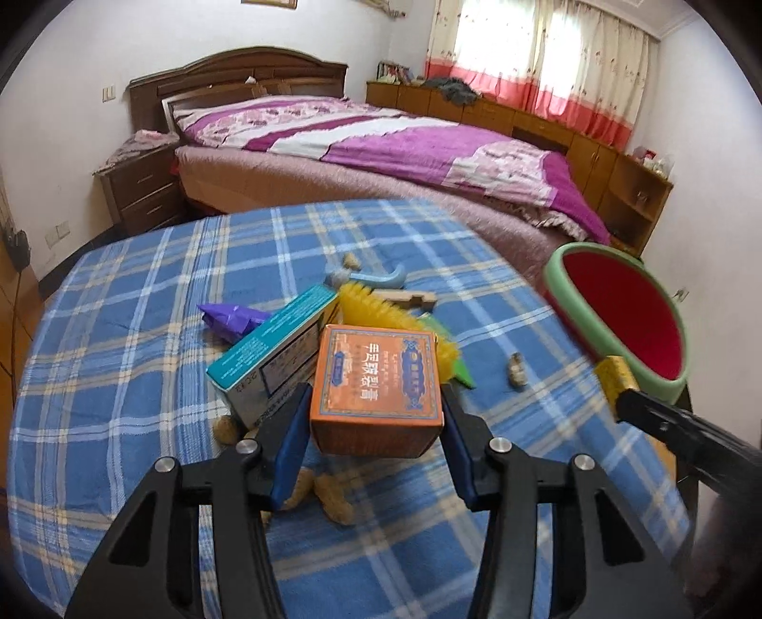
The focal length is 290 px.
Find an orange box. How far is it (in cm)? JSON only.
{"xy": [376, 398], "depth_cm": 10.3}
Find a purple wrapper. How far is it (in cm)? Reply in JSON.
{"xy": [228, 321], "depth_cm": 18.7}
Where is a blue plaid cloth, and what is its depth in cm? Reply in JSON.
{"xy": [411, 532], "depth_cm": 12.3}
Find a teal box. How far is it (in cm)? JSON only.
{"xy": [257, 374], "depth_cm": 13.6}
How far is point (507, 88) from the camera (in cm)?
222.1
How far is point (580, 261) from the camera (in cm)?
34.4
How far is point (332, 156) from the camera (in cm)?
86.3
